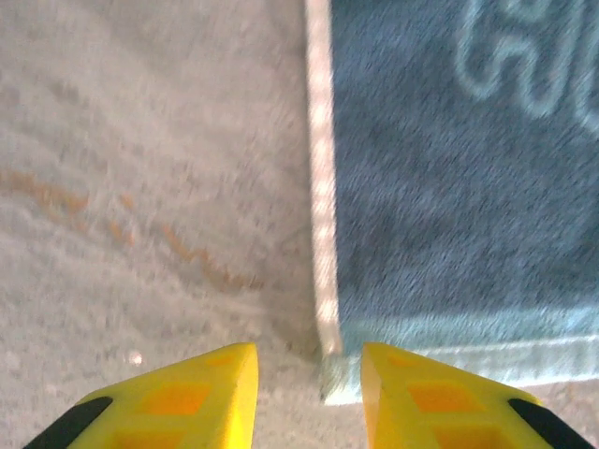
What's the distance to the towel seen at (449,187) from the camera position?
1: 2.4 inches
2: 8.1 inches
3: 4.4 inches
3

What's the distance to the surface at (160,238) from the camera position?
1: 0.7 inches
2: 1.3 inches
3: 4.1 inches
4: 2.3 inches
3

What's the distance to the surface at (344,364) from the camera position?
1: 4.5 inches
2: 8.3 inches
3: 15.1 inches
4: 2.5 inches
1

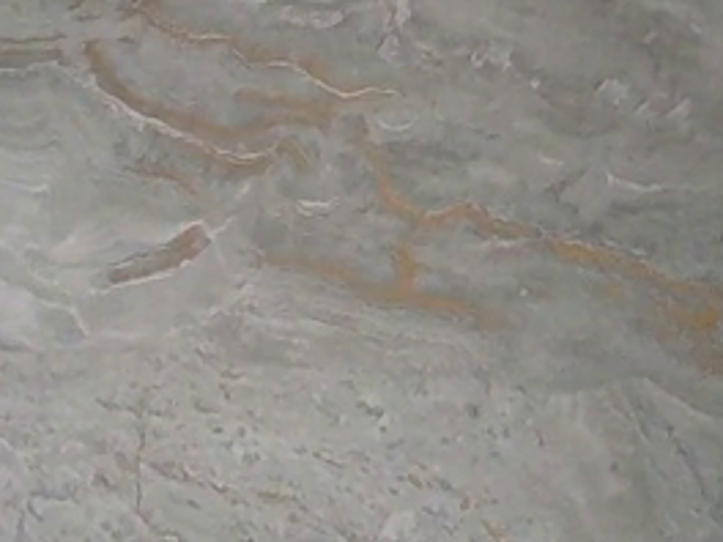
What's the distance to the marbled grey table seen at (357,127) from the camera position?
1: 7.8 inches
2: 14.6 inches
1

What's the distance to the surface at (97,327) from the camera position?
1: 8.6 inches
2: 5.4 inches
1

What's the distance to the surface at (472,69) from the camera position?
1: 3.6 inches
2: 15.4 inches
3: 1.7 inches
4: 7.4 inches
4

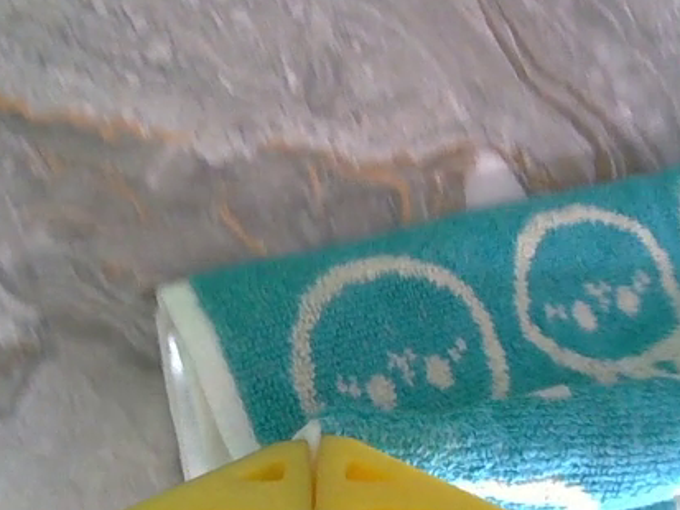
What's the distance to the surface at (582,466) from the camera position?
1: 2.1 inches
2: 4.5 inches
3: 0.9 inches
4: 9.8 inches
2

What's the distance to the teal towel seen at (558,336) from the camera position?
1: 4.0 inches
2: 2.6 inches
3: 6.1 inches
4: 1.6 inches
3

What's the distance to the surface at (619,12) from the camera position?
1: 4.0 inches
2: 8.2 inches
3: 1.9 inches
2

